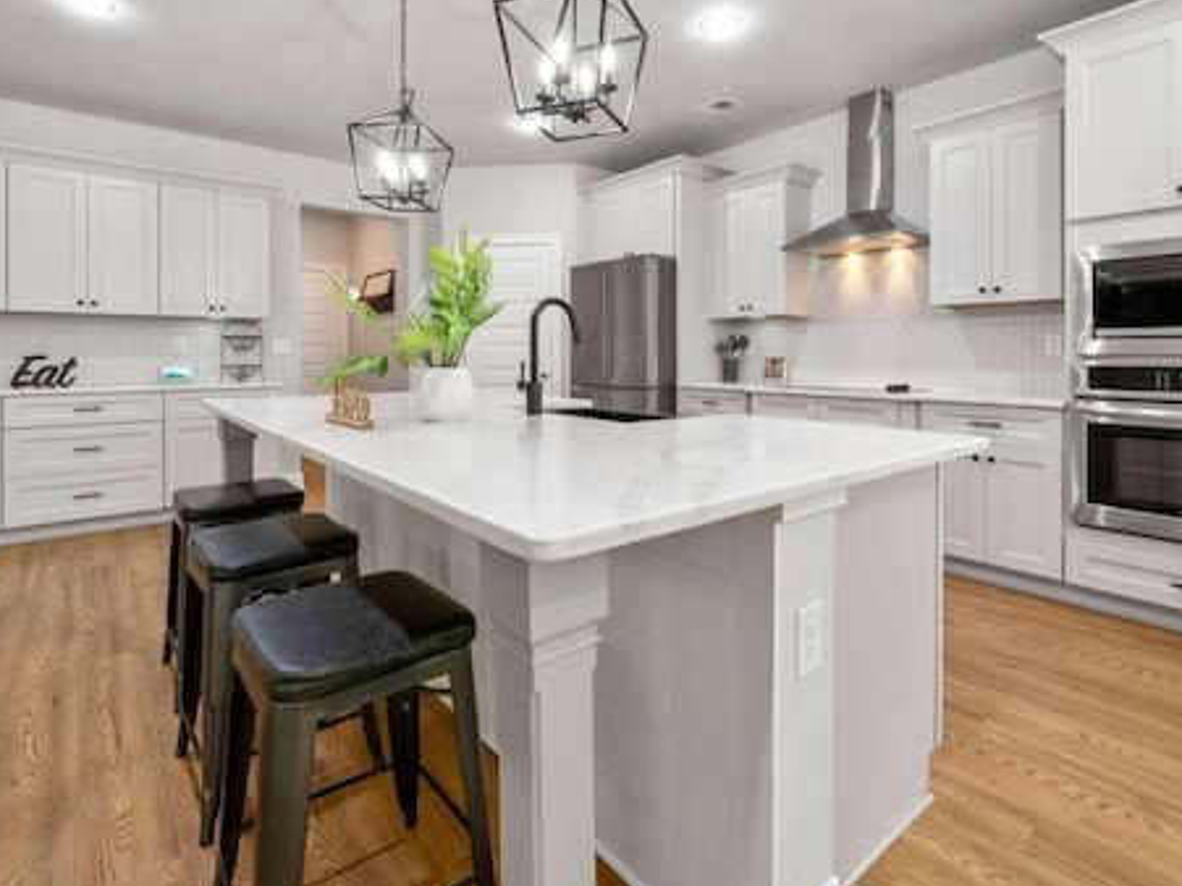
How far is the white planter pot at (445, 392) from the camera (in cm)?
211.9
